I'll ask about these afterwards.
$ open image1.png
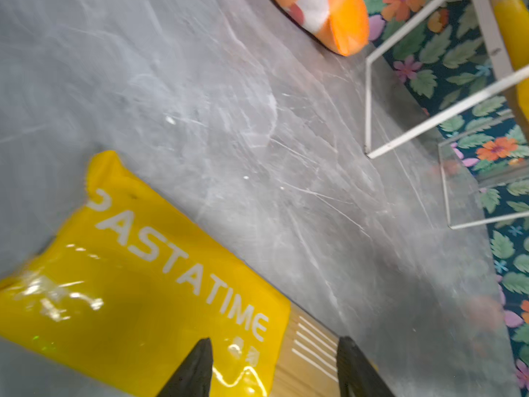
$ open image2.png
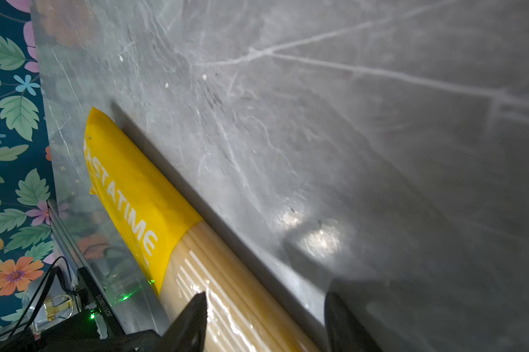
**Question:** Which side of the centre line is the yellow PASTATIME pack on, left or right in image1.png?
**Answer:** left

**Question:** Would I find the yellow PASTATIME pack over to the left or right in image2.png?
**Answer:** left

